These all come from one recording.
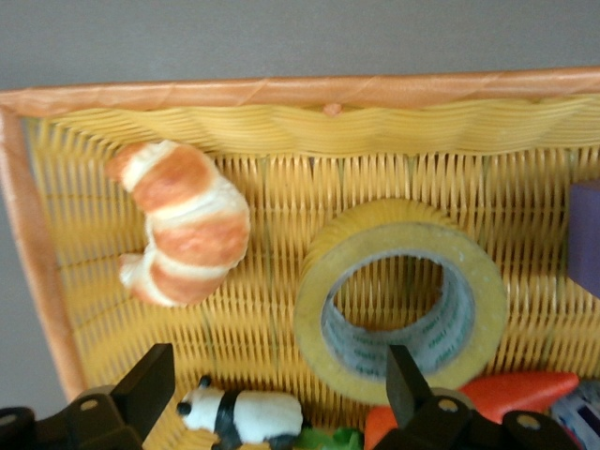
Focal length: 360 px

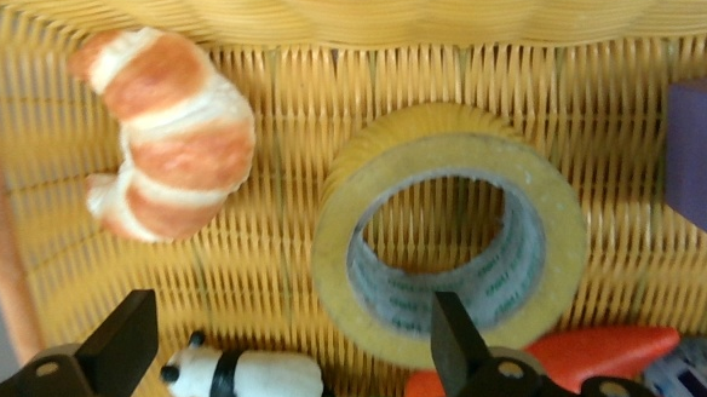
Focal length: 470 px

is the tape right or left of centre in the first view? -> right
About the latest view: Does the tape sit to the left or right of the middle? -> right
